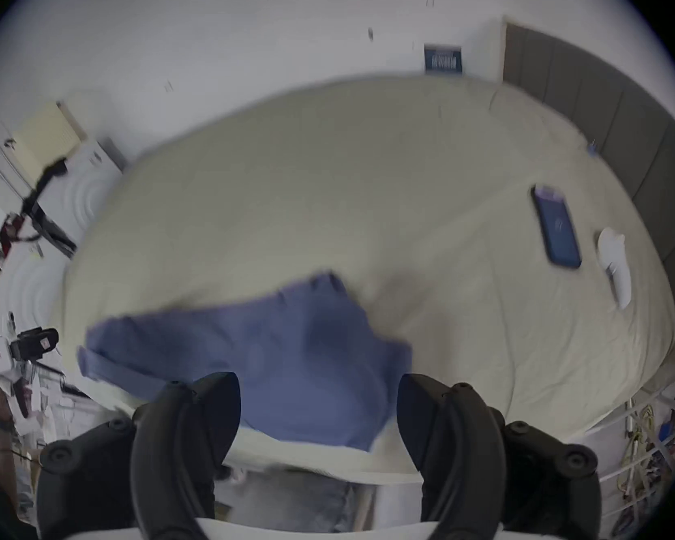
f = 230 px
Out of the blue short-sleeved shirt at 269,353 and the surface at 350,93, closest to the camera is the blue short-sleeved shirt at 269,353.
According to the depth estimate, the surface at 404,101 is 51 cm from the camera.
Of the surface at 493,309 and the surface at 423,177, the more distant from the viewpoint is the surface at 423,177.
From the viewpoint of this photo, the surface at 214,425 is 7 cm away.
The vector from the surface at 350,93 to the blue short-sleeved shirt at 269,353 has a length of 78 cm.
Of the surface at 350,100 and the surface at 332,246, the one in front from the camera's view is the surface at 332,246.
